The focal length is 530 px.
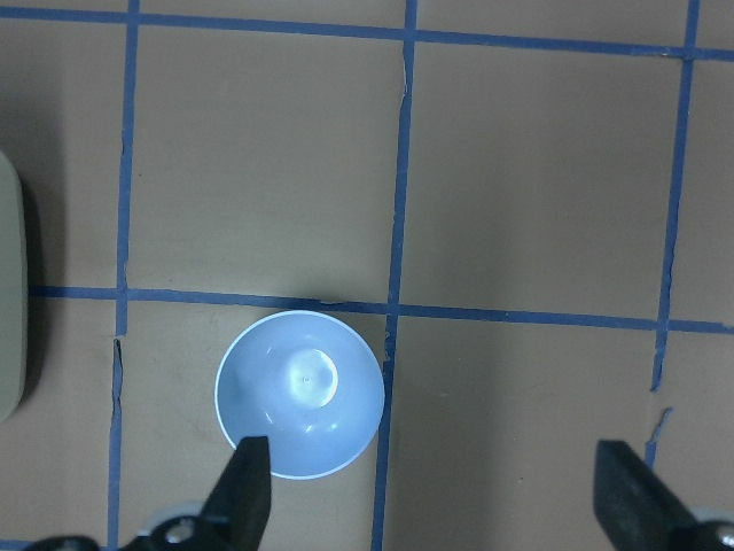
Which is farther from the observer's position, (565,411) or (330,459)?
(565,411)

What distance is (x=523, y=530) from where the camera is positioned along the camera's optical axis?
1.590ft

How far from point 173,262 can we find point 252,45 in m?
0.202

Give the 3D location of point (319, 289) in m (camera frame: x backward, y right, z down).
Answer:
(-0.476, -0.045, 0.011)

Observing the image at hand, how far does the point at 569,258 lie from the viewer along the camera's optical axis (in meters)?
0.470

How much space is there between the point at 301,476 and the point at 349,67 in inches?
13.64

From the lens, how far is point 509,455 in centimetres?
48.1

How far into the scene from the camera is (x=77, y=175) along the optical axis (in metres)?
0.469

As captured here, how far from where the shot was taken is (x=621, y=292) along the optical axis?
47.1cm

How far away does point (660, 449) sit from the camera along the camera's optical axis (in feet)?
1.570

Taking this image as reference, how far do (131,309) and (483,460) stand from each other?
0.345m

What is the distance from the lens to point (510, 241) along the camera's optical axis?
1.540 feet

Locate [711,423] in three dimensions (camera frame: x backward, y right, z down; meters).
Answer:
(-0.476, 0.307, 0.131)

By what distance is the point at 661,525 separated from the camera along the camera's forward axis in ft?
0.361

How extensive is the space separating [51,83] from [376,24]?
0.289 m

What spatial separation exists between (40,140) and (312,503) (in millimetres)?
405

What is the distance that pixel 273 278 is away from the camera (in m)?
0.475

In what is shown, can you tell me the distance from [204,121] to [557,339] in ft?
1.201

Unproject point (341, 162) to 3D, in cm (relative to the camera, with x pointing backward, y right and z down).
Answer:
(-46.7, -2.5, -10.1)

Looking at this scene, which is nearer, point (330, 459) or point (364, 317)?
point (330, 459)
